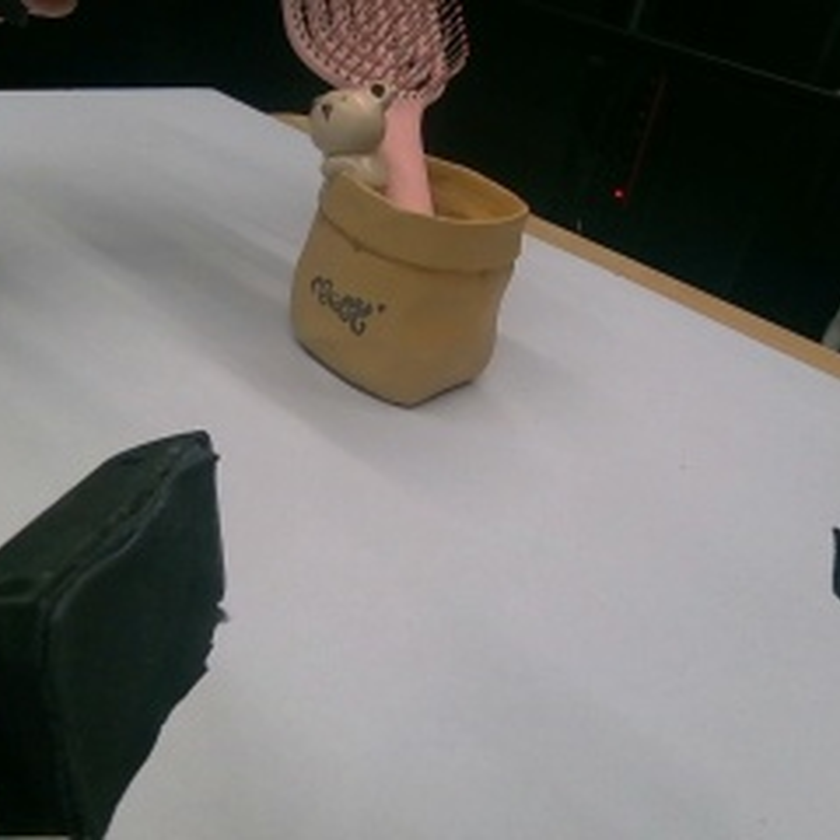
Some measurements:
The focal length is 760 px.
the small tan pouch-shaped holder @ column 400, row 271 measured width (inches)	3.0
the small tan pouch-shaped holder @ column 400, row 271 depth estimate (inches)	10.5
the pink hairbrush @ column 393, row 43 z distance from camera (inches)	11.9
